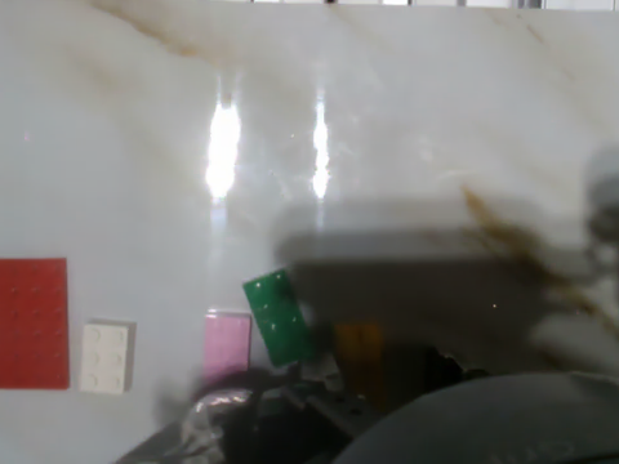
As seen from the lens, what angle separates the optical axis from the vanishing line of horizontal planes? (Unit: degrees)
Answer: 88°
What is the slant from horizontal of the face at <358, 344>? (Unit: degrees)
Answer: 0°
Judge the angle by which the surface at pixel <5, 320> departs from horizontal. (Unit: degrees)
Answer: 2°
